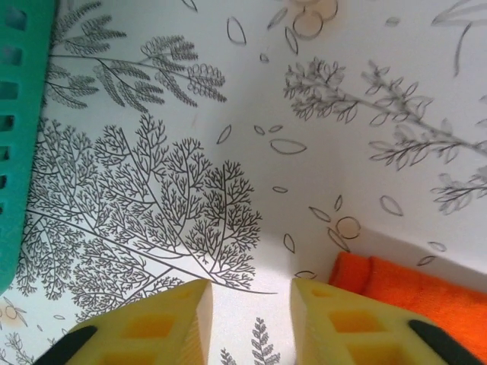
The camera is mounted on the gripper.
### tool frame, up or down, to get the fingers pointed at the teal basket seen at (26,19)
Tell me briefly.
The gripper should go up.

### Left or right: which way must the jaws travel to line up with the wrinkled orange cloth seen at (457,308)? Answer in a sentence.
To grasp the wrinkled orange cloth seen at (457,308), the jaws have to slide right.

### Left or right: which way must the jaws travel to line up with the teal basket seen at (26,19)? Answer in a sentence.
To grasp the teal basket seen at (26,19), the jaws have to slide left.

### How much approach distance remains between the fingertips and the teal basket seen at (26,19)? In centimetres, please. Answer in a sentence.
The forward offset of the teal basket seen at (26,19) from the gripper's fingertips along the tool axis is 4.0 centimetres.

